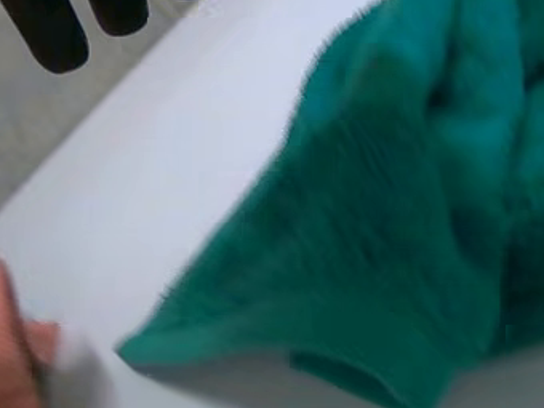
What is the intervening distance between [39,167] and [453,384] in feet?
1.797

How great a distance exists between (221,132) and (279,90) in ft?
0.143

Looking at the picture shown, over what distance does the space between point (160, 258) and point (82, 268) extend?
84mm

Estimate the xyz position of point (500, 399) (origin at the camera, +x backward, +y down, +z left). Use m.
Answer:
(-0.159, 0.050, -0.059)

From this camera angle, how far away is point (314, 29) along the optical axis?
0.391 m

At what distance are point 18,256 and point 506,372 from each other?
0.409m

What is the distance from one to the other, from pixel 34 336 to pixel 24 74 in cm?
36.8

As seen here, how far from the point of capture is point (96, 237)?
0.400 m

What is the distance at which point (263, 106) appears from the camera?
0.365 m

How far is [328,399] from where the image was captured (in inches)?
7.64

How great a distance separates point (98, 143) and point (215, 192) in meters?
0.246

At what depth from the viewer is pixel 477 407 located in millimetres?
161

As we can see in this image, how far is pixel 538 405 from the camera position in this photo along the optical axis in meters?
0.151

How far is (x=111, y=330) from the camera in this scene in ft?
1.013

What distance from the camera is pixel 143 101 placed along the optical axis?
0.542 m

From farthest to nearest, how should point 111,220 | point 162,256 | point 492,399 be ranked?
1. point 111,220
2. point 162,256
3. point 492,399

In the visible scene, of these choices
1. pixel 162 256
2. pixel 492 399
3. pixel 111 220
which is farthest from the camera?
pixel 111 220

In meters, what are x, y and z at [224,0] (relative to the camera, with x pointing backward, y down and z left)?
(-0.588, -0.190, 0.044)

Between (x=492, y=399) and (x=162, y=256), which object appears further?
(x=162, y=256)

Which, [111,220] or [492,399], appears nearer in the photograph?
[492,399]

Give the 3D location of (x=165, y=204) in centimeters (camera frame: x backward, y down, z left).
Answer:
(-36.3, 0.0, 6.0)

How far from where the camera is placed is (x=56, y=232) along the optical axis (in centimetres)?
46.1
